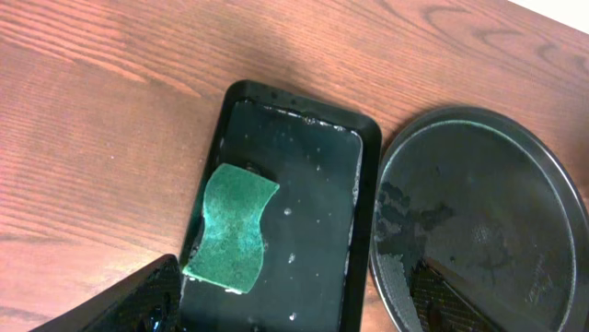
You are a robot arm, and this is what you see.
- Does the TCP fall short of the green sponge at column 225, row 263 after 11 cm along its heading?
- Yes
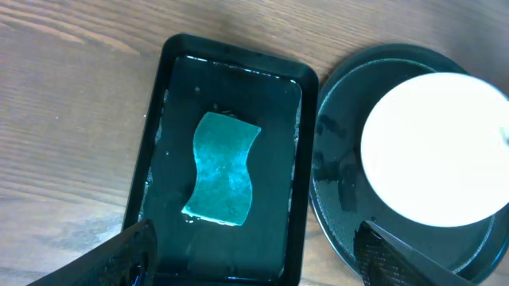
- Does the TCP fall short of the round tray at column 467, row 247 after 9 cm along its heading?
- Yes
